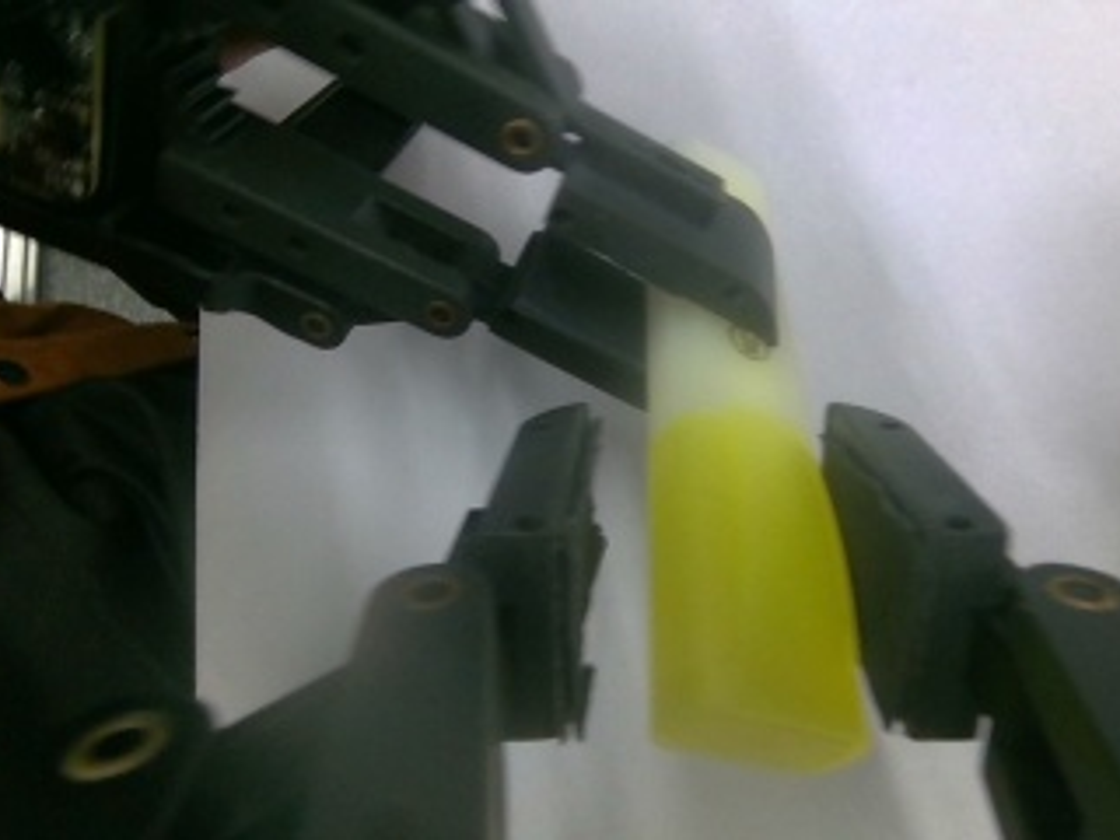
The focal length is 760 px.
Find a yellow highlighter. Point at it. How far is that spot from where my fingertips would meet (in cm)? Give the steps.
Where the fingertips would meet: at (699, 463), depth: about 11.2 cm
Yellow highlighter: at (757, 691), depth: about 7.4 cm
Ahead = object depth - fingertip depth = 7.4 - 11.2 = -3.8 cm
Right of the fingertips: about 0.3 cm
Down from the fingertips: about 2.0 cm
Distance = sqrt(ahead^2 + right^2 + down^2) = sqrt((-3.8)^2 + 0.3^2 + 2.0^2) = 4.3 cm
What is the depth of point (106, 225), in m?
0.114
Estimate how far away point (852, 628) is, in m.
0.083
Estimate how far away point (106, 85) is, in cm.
10.0
